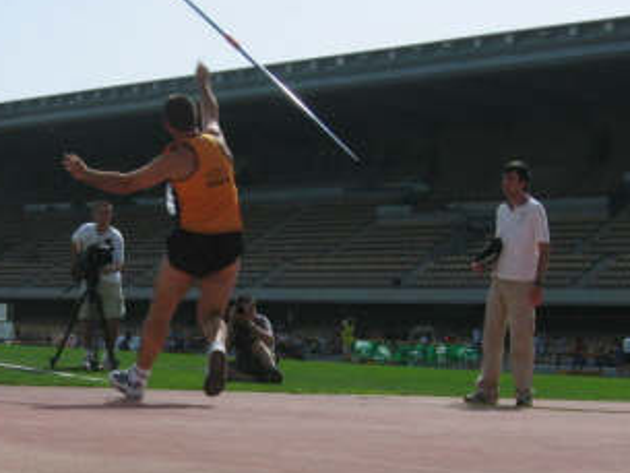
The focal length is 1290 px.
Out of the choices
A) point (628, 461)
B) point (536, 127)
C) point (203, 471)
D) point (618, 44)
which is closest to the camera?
point (203, 471)

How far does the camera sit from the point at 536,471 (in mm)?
4792

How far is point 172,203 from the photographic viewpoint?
8.67m

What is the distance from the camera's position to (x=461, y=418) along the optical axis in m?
7.98

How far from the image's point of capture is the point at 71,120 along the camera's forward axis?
1827 inches

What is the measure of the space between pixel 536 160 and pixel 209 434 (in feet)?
124

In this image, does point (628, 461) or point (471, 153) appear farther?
point (471, 153)

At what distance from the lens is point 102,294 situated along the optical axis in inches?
515

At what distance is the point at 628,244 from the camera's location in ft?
117

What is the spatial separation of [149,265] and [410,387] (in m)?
30.4

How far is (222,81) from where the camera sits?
41846mm

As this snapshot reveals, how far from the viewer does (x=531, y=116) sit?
4273 cm

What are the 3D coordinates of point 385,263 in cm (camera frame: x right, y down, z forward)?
(213, 83, 3983)

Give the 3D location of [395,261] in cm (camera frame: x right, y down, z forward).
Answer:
(244, 76, 3967)

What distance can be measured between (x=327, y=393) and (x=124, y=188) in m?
3.52

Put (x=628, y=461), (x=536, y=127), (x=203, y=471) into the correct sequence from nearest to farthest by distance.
(x=203, y=471), (x=628, y=461), (x=536, y=127)

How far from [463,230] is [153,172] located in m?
32.4

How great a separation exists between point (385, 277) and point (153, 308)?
100 feet

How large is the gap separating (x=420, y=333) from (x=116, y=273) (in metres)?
26.4

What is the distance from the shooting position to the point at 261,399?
9363mm

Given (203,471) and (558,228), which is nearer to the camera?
(203,471)

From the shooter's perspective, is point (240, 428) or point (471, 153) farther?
point (471, 153)

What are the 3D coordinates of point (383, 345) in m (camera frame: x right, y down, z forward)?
(1.91, 3.08, 36.43)
